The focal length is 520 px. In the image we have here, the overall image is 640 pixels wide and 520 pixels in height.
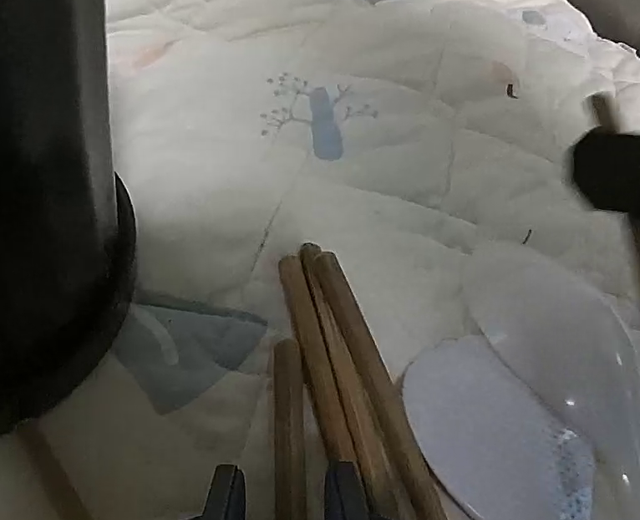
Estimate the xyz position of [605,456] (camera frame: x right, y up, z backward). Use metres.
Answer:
(0.102, -0.064, -0.152)

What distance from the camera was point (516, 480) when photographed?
14.0cm

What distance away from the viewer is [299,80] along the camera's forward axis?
0.752 feet

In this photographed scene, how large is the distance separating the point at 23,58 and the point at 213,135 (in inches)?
5.21

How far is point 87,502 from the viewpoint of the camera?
0.109 metres

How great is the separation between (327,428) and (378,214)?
8.6 cm

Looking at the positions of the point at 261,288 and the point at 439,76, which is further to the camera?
the point at 439,76

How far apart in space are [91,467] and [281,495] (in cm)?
5.1

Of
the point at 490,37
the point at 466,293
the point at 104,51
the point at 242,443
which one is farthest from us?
the point at 490,37

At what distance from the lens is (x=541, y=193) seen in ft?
0.745

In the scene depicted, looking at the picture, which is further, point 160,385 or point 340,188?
point 340,188

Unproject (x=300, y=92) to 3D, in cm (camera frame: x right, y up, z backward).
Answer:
(-0.8, 7.6, -22.4)

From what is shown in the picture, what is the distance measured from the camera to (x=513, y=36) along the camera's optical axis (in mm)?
320

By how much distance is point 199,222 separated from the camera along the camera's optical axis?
0.170m

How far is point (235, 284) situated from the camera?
0.522 ft

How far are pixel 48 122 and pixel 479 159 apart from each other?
19.2 cm

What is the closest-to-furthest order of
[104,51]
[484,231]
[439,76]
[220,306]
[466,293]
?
1. [104,51]
2. [220,306]
3. [466,293]
4. [484,231]
5. [439,76]

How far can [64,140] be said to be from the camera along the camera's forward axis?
0.285 feet

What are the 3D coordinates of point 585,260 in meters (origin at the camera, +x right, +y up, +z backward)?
(0.118, 0.004, -0.208)

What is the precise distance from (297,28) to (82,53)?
0.198m

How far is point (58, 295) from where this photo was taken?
4.29 inches

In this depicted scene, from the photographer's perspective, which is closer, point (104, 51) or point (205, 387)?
point (104, 51)

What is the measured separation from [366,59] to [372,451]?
7.78 inches
